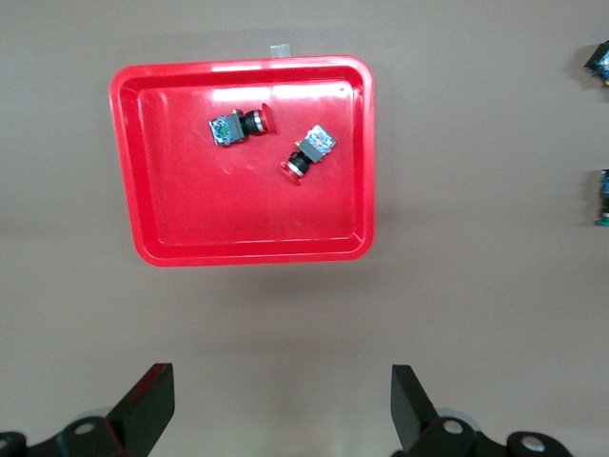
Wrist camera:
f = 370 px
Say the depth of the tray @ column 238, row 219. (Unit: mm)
Its depth is about 527 mm.
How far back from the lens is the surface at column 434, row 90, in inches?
It's roughly 19.0 in from the lens.
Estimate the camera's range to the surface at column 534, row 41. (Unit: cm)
It's about 46.5 cm away.
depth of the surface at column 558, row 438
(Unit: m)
It's 0.619 m away.
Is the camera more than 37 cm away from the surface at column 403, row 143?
Yes
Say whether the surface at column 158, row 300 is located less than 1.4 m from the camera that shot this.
Yes
